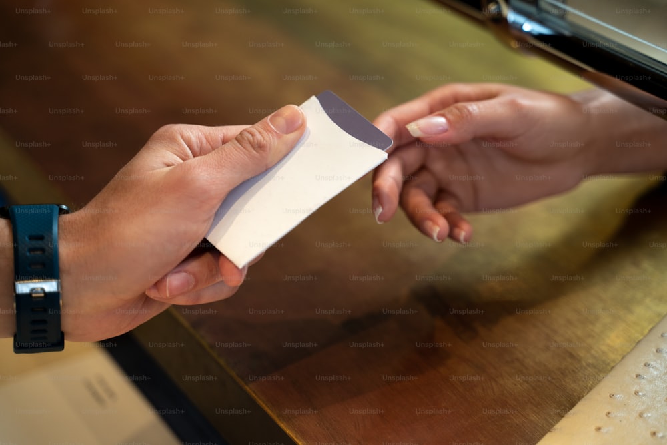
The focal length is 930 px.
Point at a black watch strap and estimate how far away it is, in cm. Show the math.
Position in the image: (37, 277)
Edge pixels: (35, 205), (38, 351)
Apparent span = √((38 − 35)² + (351 − 205)²) = 146 px
Actual span ≈ 6.7 cm
Distance from the camera = focal length × actual span / apparent span = 930 × 6.7 / 146 = 42.7 cm
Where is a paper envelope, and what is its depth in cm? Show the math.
Position in the image: (298, 179)
Edge pixels: (221, 251), (365, 119)
Apparent span = √((365 − 221)² + (251 − 119)²) = 195 px
Actual span ≈ 9.3 cm
Distance from the camera = focal length × actual span / apparent span = 930 × 9.3 / 195 = 44.4 cm
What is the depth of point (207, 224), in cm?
43.5
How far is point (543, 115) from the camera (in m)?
0.51
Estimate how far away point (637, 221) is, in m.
0.52
